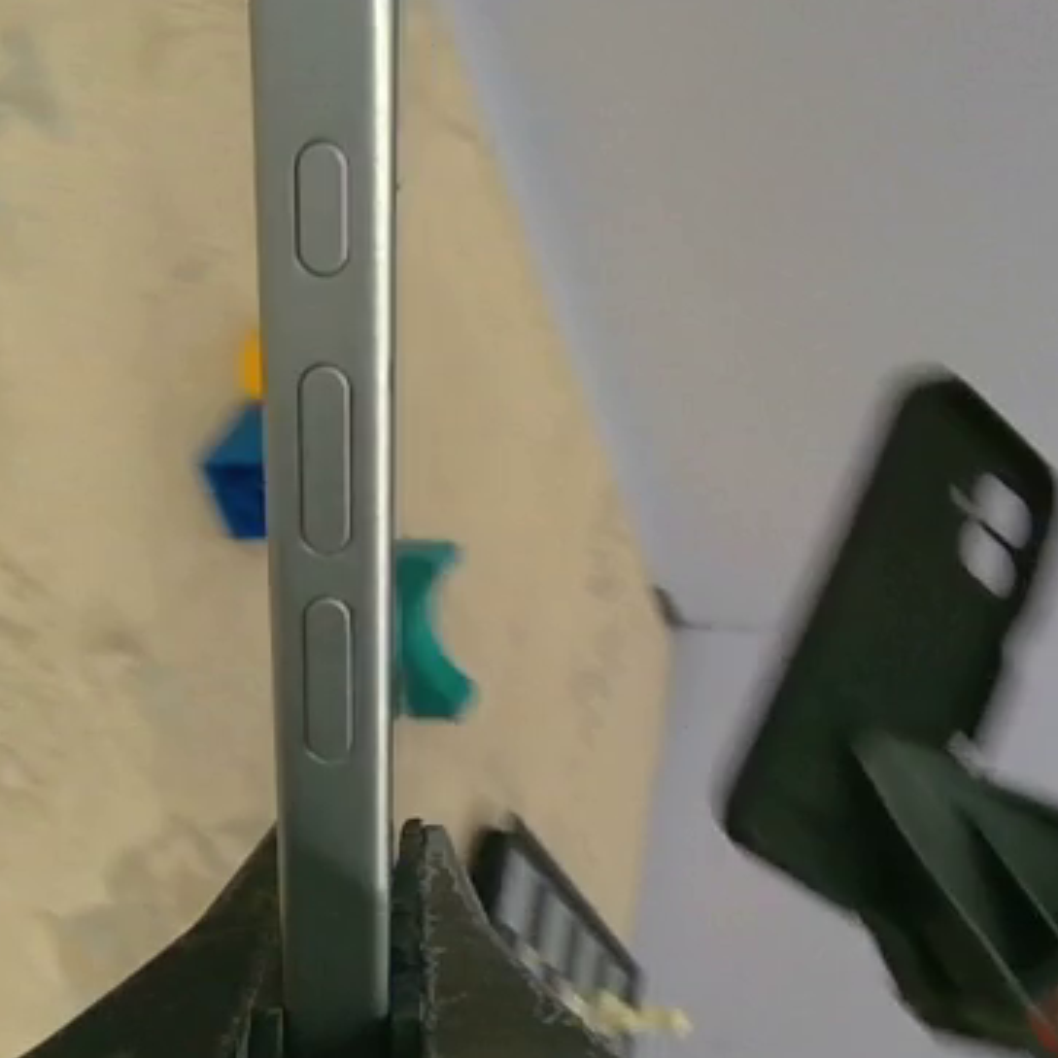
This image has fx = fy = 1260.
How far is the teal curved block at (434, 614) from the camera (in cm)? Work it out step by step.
Actual span ≈ 7.7 cm
Endpoints: (434, 543), (434, 718)
Apparent span = 718 − 543 = 175 px
Distance = focal length × actual span / apparent span = 1260 × 7.7 / 175 = 55.4 cm
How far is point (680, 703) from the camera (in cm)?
104.0
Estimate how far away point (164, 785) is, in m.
0.390
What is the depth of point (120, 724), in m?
0.370
